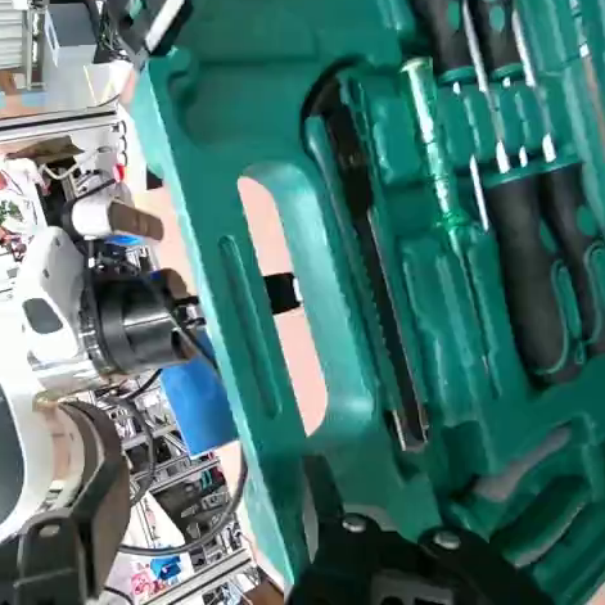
1. How far to the side of the end effector does the toolbox @ (450,148) lie in centimetres?
8.7 to the right
2. I want to know how far the toolbox @ (450,148) is from the camera. (Unit: centimetres)
18.9
3. you need to point at the toolbox @ (450,148) - up or down in your camera picture?
up
